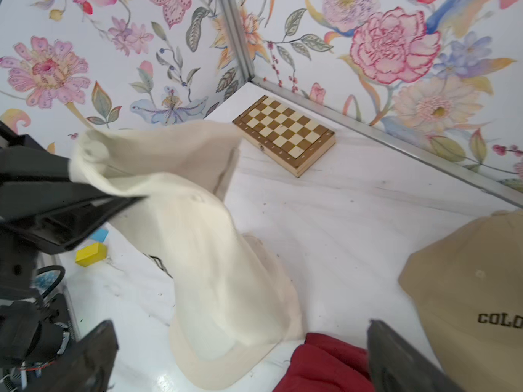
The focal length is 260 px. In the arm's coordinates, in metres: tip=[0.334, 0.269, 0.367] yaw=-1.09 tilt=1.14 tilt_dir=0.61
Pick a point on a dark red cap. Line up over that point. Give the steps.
Dark red cap: pixel (322, 384)
Going straight down, the gripper lands at: (303, 383)
Gap right in the picture ≈ 0.021 m
Gap up in the picture ≈ -0.001 m
Picture right, in the arm's axes = (cos(yaw), sin(yaw)) = (cos(-1.09), sin(-1.09)) = (0.462, -0.887)
Picture up, in the arm's axes = (-sin(yaw), cos(yaw)) = (0.887, 0.462)
Move = gap right × picture right + gap up × picture up = 0.021 × (0.462, -0.887) + (-0.001) × (0.887, 0.462) = (0.009, -0.019) m
Target = tip + move = (0.334, 0.269) + (0.009, -0.019) = (0.343, 0.250) m
Length of the move = √(0.009² + (-0.019)²) = 0.021 m
Lined up before the move (within 0.02 m)? 0.021 ≥ 0.02, so no
